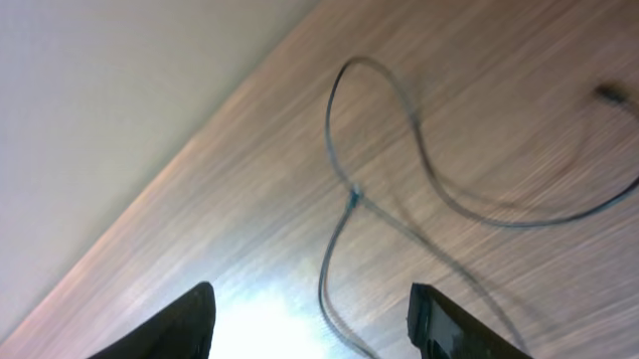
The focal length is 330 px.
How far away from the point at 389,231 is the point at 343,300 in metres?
0.089

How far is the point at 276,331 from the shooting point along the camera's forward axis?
15.03 inches

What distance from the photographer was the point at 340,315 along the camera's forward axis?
348 mm

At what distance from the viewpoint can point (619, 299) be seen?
0.246 meters

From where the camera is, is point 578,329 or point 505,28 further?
point 505,28

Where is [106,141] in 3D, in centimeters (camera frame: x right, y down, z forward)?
(-32.1, -5.8, 48.5)

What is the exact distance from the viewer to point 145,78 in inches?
17.47

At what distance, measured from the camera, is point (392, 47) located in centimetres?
39.0

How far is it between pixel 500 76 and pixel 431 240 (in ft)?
0.579

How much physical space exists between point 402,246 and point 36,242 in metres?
0.628

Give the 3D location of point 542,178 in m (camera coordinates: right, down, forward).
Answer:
(0.197, -0.001, 0.286)

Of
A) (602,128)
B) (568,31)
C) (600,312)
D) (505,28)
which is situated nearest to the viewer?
(600,312)

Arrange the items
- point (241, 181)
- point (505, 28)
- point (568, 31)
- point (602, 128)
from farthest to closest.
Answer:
1. point (241, 181)
2. point (505, 28)
3. point (568, 31)
4. point (602, 128)

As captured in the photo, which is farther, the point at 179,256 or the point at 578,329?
the point at 179,256

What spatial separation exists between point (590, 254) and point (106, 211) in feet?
2.258

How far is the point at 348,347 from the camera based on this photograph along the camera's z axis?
0.337 metres

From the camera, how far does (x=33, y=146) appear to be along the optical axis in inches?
17.10

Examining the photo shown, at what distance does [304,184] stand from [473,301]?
0.725 feet

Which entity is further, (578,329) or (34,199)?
(34,199)

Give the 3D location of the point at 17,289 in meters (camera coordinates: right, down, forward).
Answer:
(-0.588, 0.214, 0.627)

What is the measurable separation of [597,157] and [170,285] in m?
0.534

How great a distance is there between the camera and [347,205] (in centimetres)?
37.3

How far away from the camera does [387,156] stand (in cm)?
36.3
